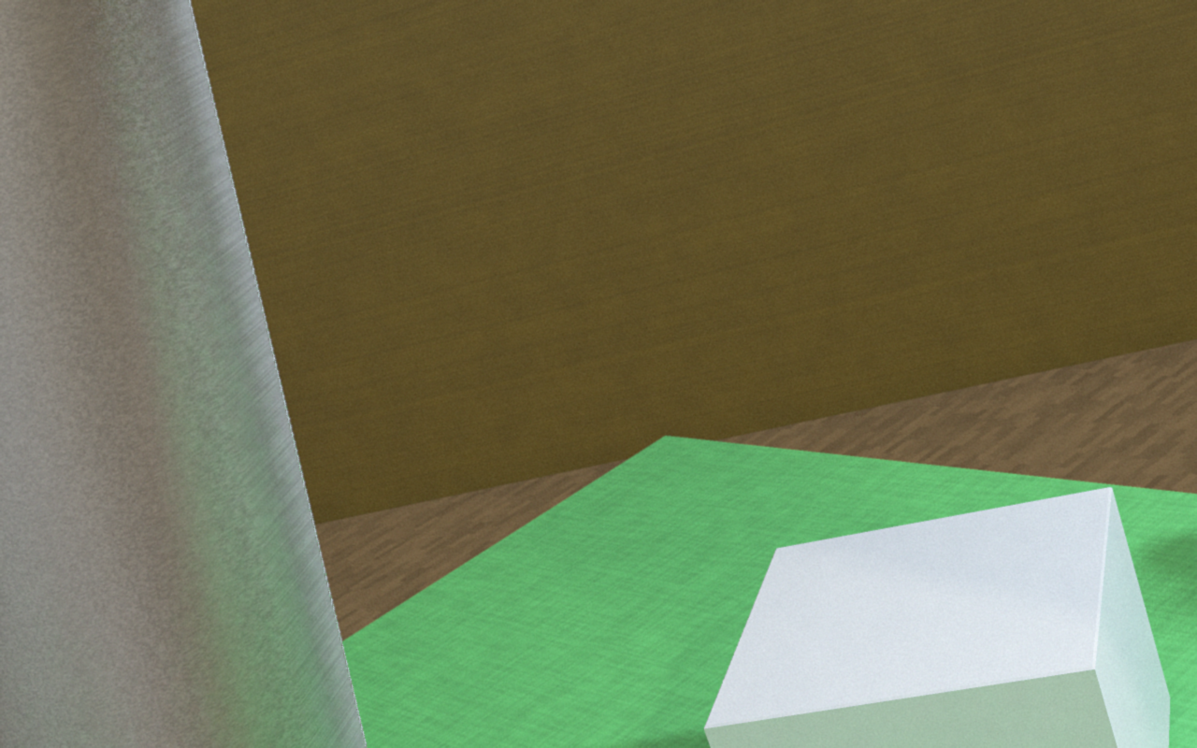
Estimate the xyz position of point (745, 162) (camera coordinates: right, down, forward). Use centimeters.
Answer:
(25.2, -36.2, 351.2)

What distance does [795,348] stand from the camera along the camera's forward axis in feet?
11.884

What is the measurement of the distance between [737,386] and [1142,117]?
848 millimetres

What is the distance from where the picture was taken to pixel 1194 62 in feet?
10.689

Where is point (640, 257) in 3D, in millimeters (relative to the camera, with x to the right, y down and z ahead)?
(74, -206, 3631)

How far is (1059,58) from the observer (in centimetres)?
331.0

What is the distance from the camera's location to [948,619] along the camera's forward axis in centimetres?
72.5

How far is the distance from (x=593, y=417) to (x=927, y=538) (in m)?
2.988

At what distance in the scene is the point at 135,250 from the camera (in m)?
0.284

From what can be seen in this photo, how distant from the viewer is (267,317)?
12.701ft

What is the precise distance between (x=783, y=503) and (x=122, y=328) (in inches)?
33.67

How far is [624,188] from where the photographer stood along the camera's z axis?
11.770 ft

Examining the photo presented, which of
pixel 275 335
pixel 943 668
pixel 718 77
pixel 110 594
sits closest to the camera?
pixel 110 594

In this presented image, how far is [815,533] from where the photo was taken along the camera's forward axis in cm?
106.8

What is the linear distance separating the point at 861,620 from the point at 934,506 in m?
0.315

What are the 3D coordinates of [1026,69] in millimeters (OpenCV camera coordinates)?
(693, -493, 3330)

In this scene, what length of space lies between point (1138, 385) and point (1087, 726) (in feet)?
9.045

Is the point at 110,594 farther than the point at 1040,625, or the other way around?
the point at 1040,625

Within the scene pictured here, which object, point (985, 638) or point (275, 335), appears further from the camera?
point (275, 335)

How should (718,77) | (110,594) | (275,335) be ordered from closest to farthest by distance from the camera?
1. (110,594)
2. (718,77)
3. (275,335)

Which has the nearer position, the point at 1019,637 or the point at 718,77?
the point at 1019,637

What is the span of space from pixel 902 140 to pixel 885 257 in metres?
0.210

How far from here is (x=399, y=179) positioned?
12.107 feet
